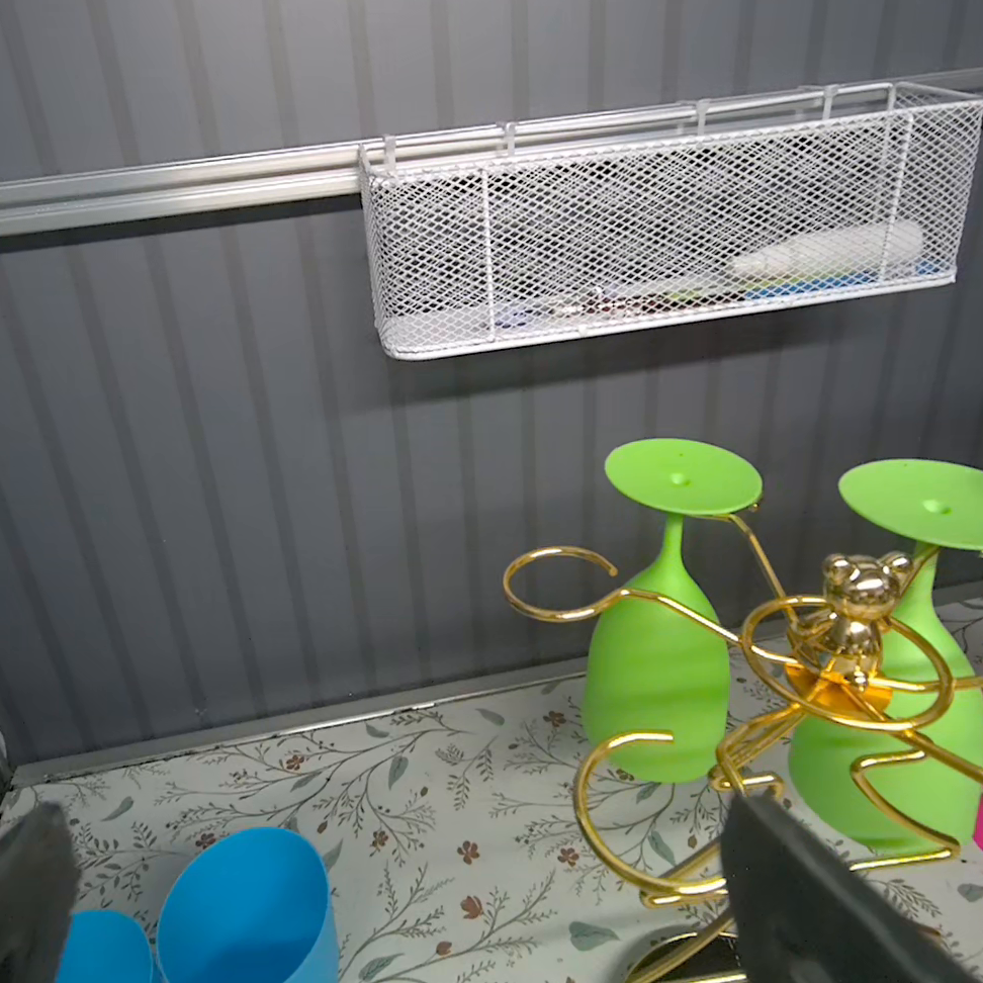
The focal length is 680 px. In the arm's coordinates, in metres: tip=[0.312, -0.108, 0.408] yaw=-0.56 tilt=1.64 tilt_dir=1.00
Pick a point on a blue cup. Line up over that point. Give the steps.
Blue cup: at (247, 931)
Where the gripper would land: below the image
Gap right in the image ~ -0.112 m
Gap up in the image ~ 0.184 m
Image right, in the arm's axes = (cos(yaw), sin(yaw)) = (cos(-0.56), sin(-0.56)) = (0.847, -0.531)
Image up, in the arm's axes = (-sin(yaw), cos(yaw)) = (0.531, 0.847)
Move = gap right * image right + gap up * image up = -0.112 * (0.847, -0.531) + 0.184 * (0.531, 0.847) = (0.003, 0.215) m
New position = tip + move = (0.312, -0.108) + (0.003, 0.215) = (0.315, 0.107) m
Distance to move = sqrt(0.003**2 + 0.215**2) = 0.215 m
Lined up to begin with (within 0.02 m)? 0.215 >= 0.02, so no
